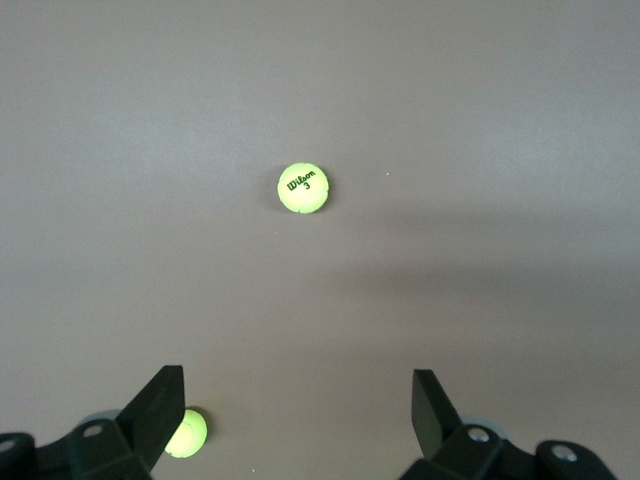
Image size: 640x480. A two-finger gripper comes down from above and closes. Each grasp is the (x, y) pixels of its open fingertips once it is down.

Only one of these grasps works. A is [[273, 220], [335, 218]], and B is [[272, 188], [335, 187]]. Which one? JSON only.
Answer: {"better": "B", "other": "misses"}

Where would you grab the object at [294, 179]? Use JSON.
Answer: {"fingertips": [[290, 158], [316, 217]]}

